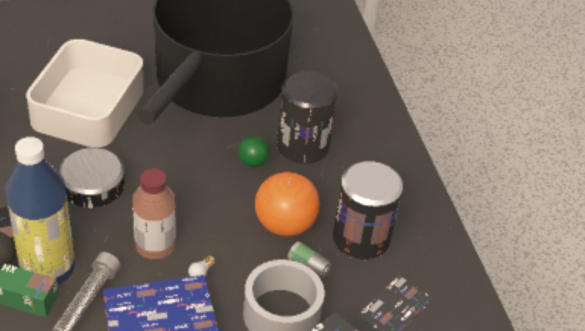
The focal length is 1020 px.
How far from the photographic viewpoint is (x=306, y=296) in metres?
1.234

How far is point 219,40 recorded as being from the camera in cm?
157.6

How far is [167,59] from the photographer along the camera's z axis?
1.423 m

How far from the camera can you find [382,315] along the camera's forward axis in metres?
1.231

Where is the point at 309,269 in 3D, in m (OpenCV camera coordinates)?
(0.019, 0.124, 1.211)

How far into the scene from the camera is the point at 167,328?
1.159 m

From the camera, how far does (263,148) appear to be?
4.486ft

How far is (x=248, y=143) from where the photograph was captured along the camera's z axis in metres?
1.366

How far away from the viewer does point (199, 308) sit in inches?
46.55

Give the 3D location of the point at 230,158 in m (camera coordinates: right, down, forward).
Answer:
(-0.086, -0.009, 1.401)

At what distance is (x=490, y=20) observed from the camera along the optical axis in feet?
8.862

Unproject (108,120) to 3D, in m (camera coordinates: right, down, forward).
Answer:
(-0.251, -0.061, 1.374)
